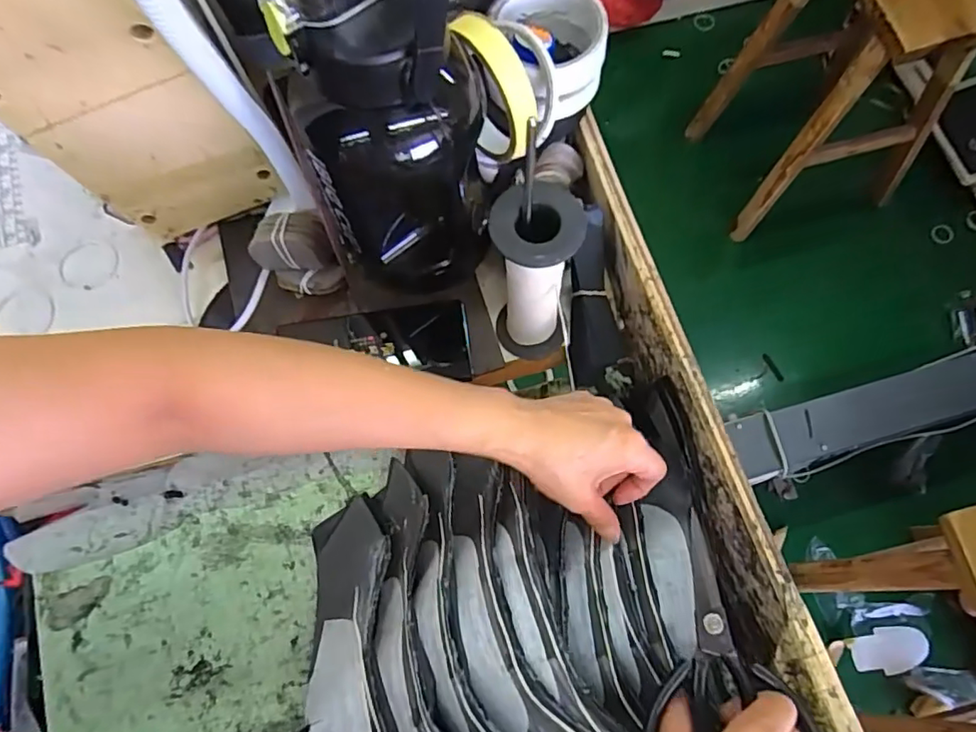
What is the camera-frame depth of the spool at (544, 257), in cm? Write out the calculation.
Edges: (516, 183), (539, 354)
Real size across the line of sight ≈ 12.6 cm
Size in pixels = sqrt((539 - 516)^2 + (354 - 183)^2) = 173 px
Focal length ≈ 560 px
Depth = focal length * real size / size in pixels = 560 * 12.6 / 173 = 40.8 cm
